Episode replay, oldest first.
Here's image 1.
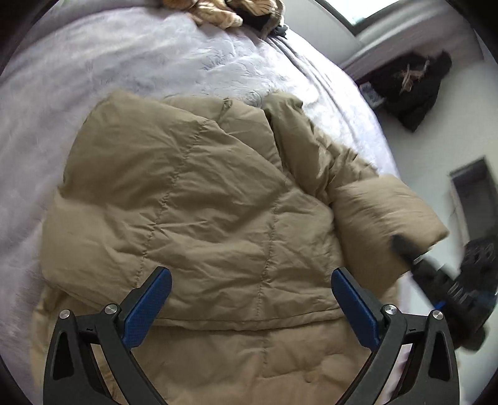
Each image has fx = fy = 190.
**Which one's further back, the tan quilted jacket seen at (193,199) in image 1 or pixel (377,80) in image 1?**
pixel (377,80) in image 1

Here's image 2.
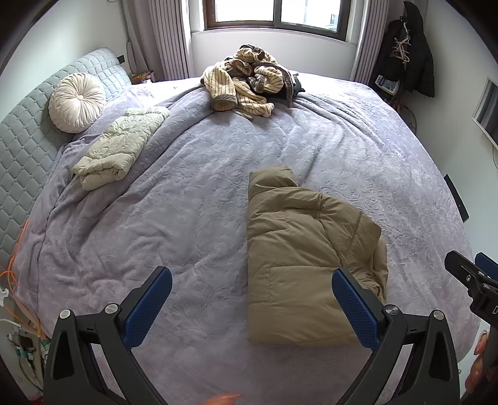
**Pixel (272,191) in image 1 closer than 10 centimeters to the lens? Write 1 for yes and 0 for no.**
0

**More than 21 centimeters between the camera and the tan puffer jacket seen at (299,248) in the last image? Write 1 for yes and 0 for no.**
1

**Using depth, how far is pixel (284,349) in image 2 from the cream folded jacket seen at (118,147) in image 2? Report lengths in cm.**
73.4 centimeters

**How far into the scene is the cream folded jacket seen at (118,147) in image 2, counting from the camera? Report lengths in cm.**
50.5 centimeters

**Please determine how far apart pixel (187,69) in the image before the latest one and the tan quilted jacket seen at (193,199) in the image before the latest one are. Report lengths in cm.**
23.5 centimeters

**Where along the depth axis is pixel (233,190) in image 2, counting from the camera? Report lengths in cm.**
53.5 centimeters

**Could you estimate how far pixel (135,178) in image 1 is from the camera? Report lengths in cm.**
11.0 centimeters

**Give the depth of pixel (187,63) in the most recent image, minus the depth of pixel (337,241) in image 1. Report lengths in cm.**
109.1 centimeters

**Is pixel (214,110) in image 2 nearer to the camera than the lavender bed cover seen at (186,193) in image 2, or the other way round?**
the lavender bed cover seen at (186,193) in image 2

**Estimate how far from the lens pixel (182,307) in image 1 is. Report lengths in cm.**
11.3 centimeters

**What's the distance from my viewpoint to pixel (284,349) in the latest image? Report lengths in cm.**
30.5 centimeters

